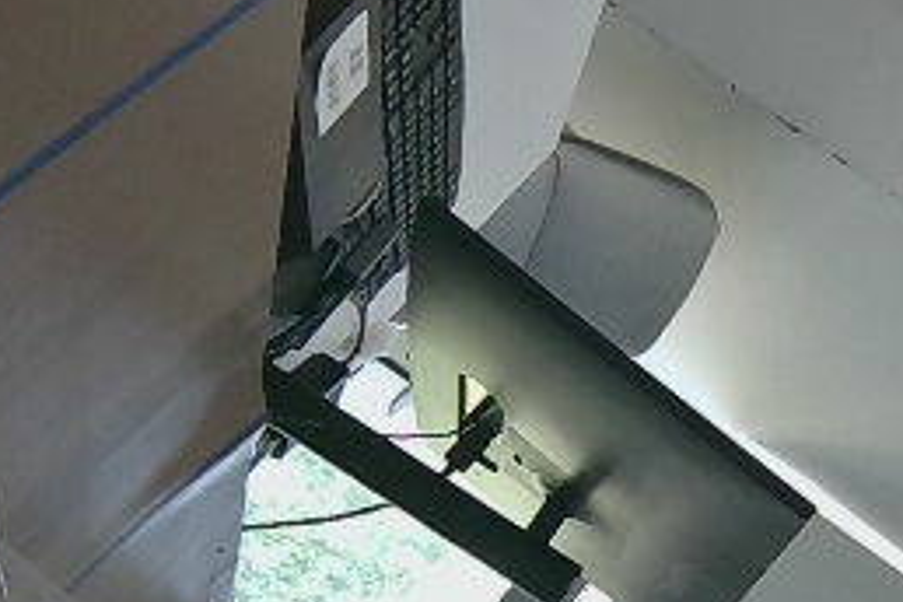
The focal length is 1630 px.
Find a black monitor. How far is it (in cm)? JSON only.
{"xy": [586, 453], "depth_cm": 114.8}
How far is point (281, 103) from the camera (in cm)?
82.4
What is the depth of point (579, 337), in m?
1.020
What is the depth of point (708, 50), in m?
2.388
